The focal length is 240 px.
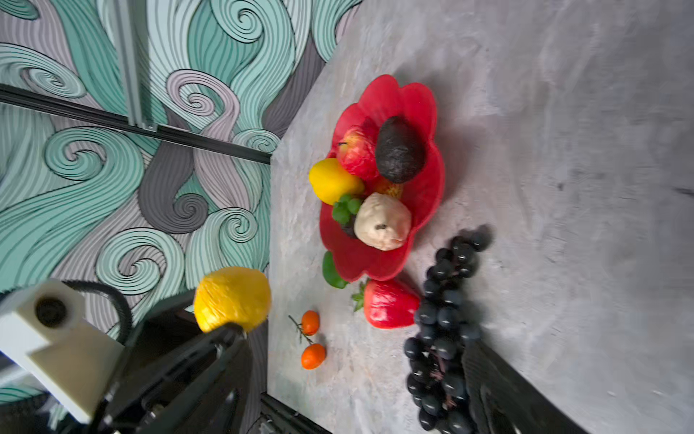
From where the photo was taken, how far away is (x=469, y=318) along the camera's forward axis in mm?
239

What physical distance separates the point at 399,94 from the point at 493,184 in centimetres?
14.6

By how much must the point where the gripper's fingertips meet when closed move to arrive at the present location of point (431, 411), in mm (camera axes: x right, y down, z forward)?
(66, 111, 118)

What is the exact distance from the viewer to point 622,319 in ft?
0.516

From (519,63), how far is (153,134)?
0.940 meters

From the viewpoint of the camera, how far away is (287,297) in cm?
62.5

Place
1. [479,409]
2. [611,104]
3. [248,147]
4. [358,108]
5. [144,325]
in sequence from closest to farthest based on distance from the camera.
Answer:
1. [479,409]
2. [611,104]
3. [144,325]
4. [358,108]
5. [248,147]

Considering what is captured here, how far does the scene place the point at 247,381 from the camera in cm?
9.4

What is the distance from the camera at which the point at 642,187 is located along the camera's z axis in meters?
0.157

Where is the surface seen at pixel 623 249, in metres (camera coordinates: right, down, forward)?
(0.176, 0.022, 0.160)

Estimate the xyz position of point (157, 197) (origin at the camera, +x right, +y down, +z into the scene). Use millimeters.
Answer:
(-585, -45, 712)

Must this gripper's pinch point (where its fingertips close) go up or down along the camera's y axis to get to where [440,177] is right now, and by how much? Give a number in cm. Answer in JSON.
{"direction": "up", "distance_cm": 8.2}

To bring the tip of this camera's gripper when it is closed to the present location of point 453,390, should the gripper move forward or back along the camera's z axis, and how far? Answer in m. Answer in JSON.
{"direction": "forward", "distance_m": 0.101}

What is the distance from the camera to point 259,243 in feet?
2.765

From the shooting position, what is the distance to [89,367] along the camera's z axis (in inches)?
6.55

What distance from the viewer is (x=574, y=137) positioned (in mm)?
188

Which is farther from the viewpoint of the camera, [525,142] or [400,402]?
[400,402]

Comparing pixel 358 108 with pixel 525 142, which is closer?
pixel 525 142

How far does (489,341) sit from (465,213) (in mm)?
114

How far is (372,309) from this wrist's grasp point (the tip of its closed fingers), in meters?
0.199

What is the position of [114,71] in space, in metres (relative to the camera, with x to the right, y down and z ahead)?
(-0.592, -0.324, 0.592)

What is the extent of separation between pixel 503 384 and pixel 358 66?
1.645 ft

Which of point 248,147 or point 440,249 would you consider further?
point 248,147

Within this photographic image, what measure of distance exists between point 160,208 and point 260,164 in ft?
1.125

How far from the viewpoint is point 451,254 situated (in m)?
0.244

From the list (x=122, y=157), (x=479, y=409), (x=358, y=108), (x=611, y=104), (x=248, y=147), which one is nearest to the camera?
(x=479, y=409)

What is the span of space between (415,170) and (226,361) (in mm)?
248
